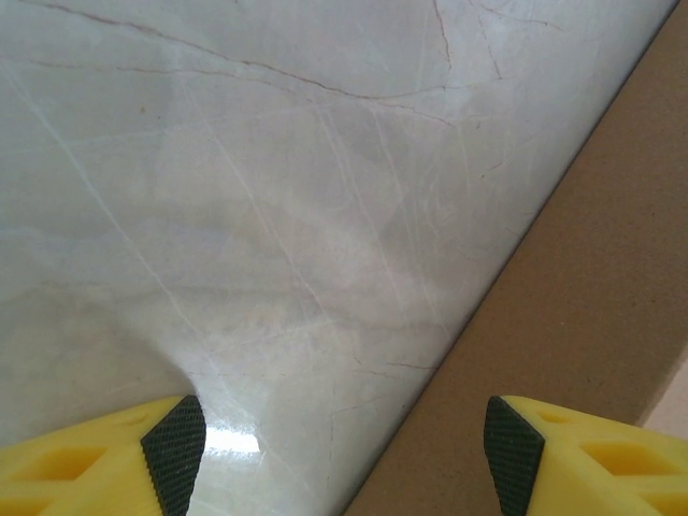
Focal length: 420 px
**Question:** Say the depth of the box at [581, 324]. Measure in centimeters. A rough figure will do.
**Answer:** 10 cm

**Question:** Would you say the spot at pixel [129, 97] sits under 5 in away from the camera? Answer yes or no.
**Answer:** Yes

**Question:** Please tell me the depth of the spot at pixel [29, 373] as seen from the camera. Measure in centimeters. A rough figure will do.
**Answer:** 7 cm

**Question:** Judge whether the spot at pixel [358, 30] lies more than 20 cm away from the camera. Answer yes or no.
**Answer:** No

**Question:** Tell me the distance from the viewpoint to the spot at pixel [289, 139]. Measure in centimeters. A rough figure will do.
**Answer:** 8 cm

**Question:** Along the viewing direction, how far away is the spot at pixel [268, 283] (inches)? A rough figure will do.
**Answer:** 4 in

